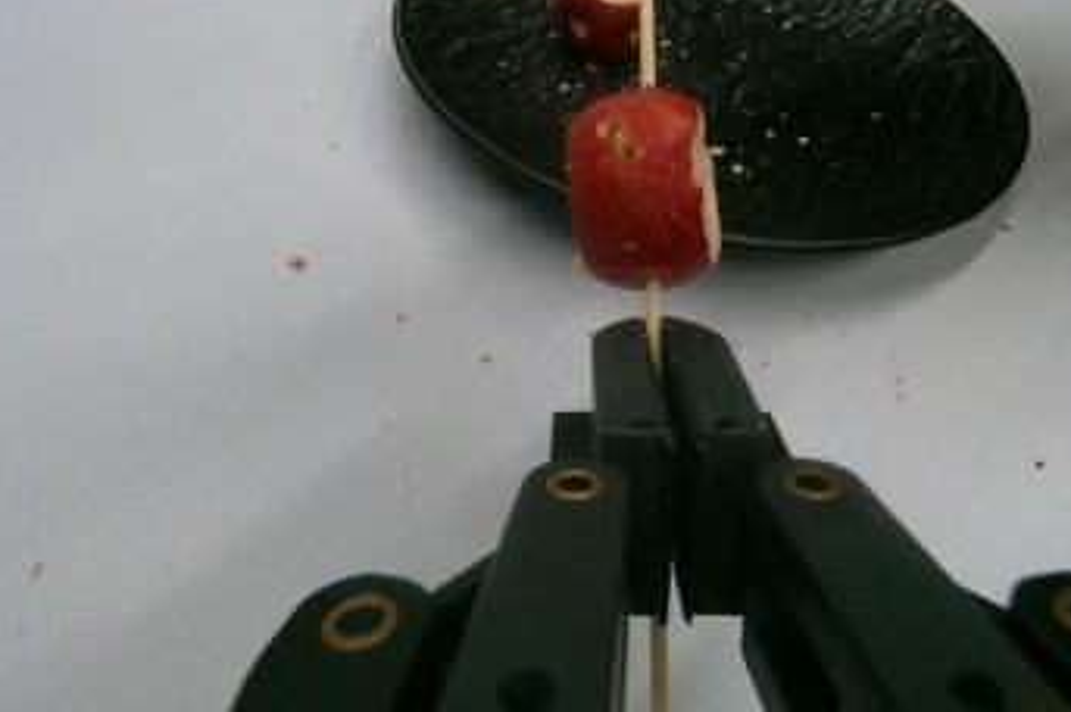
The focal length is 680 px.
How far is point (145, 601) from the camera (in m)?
0.123
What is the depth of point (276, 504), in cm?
13.6
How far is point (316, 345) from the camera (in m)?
0.160
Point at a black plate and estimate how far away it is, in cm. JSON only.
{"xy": [853, 82], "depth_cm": 23.8}
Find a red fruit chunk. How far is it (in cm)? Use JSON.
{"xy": [644, 220], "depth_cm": 8.4}
